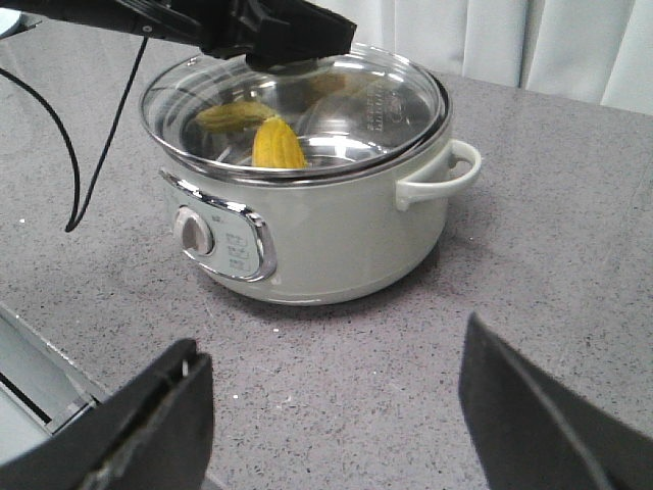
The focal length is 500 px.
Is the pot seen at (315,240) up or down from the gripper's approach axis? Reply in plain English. To aim directly at the pot seen at (315,240), the end effector must shift, in its own frame, down.
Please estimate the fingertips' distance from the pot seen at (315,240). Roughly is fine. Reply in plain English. The gap between the jaw tips and the pot is about 9 inches.
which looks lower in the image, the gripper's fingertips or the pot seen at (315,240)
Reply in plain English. In the image, the gripper's fingertips appear lower than the pot seen at (315,240).
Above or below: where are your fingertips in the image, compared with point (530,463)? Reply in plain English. In the image, the fingertips are above point (530,463).
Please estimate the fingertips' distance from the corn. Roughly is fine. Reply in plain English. The gap between the jaw tips and the corn is about 14 inches.
